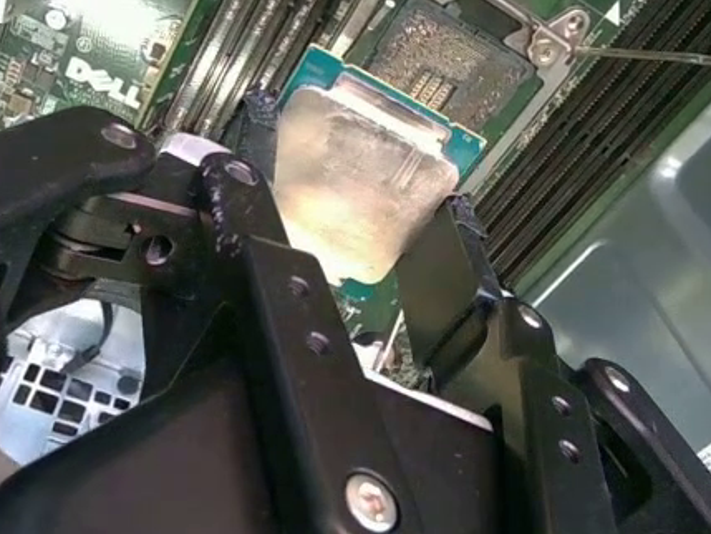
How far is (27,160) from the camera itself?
85mm

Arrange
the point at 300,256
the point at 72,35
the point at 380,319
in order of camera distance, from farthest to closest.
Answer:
the point at 380,319, the point at 72,35, the point at 300,256

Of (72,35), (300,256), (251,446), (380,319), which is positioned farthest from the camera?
(380,319)

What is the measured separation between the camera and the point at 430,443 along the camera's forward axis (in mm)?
85

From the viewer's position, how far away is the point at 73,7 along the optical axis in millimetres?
202

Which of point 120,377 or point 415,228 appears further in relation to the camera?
point 120,377

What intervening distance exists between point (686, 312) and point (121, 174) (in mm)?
189

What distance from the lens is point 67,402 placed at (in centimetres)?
30.3

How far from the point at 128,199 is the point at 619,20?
185mm

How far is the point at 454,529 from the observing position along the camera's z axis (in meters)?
0.075

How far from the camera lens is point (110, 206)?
9.6 centimetres

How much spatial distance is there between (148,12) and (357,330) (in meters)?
0.159

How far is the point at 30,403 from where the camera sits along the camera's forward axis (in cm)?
29.2

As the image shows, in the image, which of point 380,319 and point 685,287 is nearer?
point 685,287

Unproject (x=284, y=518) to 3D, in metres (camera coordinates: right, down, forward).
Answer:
(-0.007, 0.024, 0.064)

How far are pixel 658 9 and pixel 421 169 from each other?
12.6 cm

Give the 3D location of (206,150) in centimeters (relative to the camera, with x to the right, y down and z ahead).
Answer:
(-2.8, -2.2, 12.1)

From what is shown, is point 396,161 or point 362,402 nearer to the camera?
point 362,402

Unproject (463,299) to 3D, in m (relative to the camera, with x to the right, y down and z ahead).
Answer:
(0.021, 0.006, 0.132)

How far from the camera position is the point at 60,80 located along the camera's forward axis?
0.712ft

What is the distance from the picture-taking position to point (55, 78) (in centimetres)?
21.6

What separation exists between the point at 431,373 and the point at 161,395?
0.230 feet
